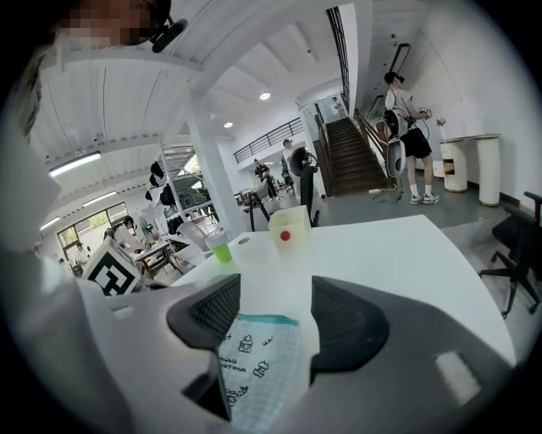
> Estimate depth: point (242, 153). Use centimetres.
Approximately 520.8 cm.
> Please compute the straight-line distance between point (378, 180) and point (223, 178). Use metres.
About 3.054 m apart.
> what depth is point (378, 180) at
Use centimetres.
Its depth is about 226.3 cm.
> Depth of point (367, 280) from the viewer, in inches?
The depth is 7.6 in.
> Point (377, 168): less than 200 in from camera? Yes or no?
yes
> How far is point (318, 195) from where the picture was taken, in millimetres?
That's 3299 mm.
